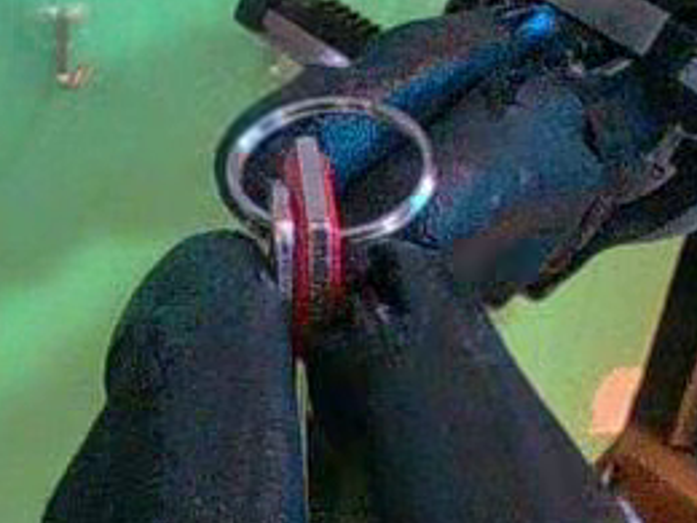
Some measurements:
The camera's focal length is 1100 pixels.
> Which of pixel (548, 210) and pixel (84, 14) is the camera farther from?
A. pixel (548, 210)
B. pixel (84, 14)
B. pixel (84, 14)
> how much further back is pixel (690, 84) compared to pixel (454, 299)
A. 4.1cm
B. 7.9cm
B. 7.9cm
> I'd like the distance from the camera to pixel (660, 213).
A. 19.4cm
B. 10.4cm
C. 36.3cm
A. 19.4cm
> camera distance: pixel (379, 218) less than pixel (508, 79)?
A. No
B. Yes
B. Yes
